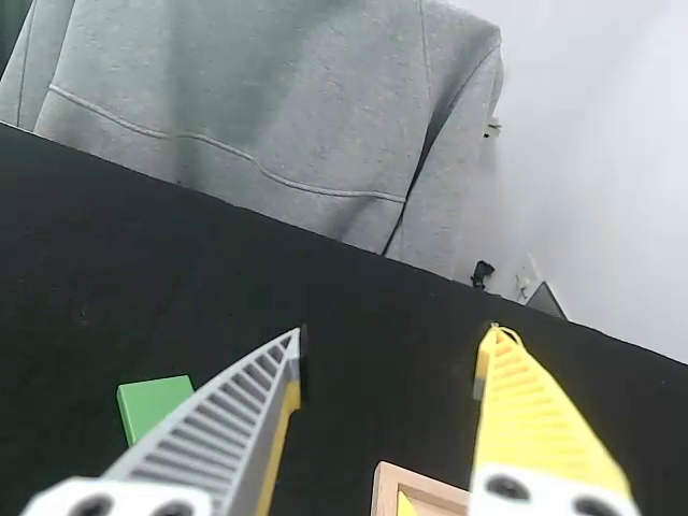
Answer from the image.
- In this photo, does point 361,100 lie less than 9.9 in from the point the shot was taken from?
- no
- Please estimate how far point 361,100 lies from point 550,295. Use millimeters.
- ~700 mm
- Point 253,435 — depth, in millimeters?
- ~89 mm
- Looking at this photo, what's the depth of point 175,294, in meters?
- ~0.320 m
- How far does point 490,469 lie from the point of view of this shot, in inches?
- ~3.0 in
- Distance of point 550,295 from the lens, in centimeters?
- ~98.8 cm
